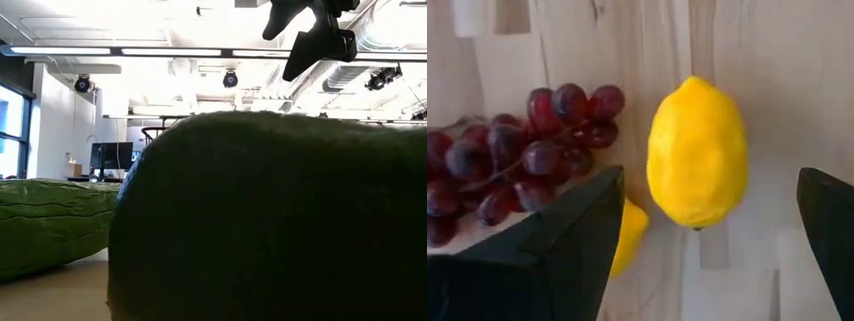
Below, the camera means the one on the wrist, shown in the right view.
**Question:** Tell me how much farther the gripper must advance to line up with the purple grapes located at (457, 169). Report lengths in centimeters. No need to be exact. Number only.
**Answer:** 5

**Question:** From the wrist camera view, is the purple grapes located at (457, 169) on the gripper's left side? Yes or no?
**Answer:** yes

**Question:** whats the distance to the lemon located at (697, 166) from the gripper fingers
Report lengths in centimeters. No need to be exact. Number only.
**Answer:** 4

